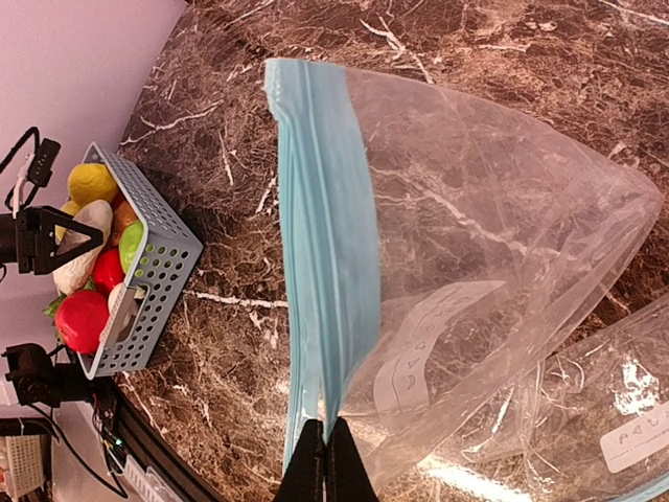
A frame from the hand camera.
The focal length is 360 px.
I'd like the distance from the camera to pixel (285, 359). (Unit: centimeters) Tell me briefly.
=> The distance between the lens and pixel (285, 359) is 30.1 centimeters.
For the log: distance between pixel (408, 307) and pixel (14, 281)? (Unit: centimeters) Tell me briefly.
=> The distance separating pixel (408, 307) and pixel (14, 281) is roughly 69.2 centimeters.
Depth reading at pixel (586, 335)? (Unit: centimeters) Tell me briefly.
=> In this image, the depth of pixel (586, 335) is roughly 18.7 centimeters.
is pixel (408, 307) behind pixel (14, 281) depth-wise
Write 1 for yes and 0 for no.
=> 0
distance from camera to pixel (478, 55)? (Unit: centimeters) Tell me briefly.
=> Relative to the camera, pixel (478, 55) sits at a depth of 25.8 centimeters.
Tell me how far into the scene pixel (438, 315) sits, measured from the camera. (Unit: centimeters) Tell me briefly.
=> Measured from the camera, pixel (438, 315) is 24.1 centimeters away.
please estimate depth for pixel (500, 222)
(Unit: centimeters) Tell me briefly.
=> Measured from the camera, pixel (500, 222) is 23.2 centimeters away.
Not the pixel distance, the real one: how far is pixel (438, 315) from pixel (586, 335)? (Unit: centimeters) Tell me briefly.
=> Pixel (586, 335) lies at a distance from pixel (438, 315) of about 10.7 centimeters.
